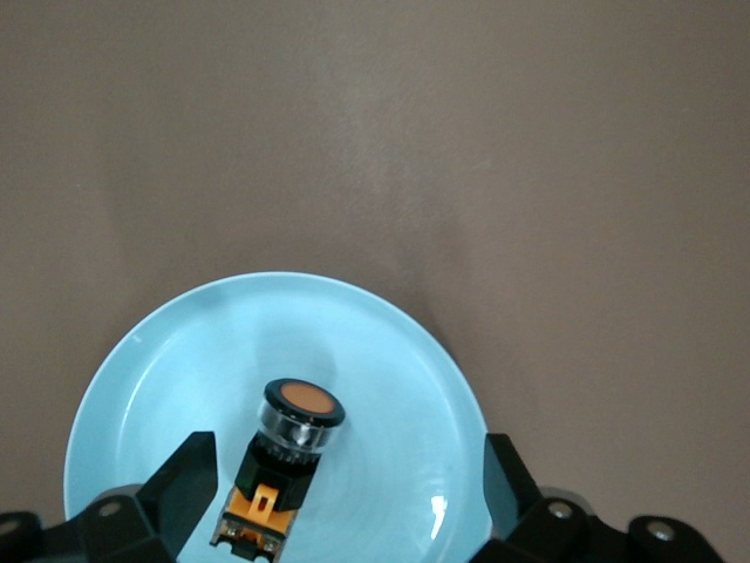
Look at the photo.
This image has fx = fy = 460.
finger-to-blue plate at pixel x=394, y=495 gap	6 centimeters
